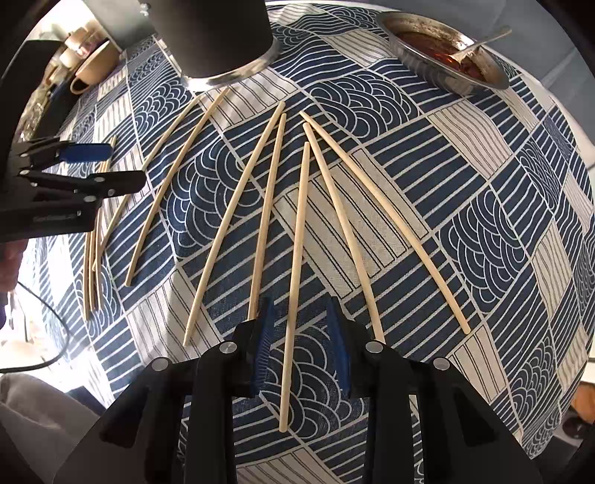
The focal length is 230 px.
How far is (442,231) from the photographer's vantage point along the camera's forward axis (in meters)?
0.13

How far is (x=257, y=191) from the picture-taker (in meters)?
0.14

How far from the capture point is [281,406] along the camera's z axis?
116mm

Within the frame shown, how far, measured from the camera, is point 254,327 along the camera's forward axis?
0.09m

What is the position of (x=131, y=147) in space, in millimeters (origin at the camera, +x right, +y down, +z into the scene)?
(-170, -102, 172)

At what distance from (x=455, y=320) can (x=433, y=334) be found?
0.02 meters

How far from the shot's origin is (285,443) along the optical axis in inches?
4.39

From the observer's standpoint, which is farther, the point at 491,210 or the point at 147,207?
the point at 147,207

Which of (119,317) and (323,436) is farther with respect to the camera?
(119,317)

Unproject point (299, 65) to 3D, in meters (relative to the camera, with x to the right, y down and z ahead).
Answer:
(0.003, -0.169, 0.164)

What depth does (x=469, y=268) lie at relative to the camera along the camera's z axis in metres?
0.12

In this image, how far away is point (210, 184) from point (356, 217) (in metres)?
0.10

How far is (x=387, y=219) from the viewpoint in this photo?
13.2cm

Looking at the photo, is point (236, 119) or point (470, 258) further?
point (236, 119)

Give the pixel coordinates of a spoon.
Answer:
[476,45]

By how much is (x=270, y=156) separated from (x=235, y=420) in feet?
0.60

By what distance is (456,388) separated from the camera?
50 mm

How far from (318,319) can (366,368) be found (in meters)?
0.06
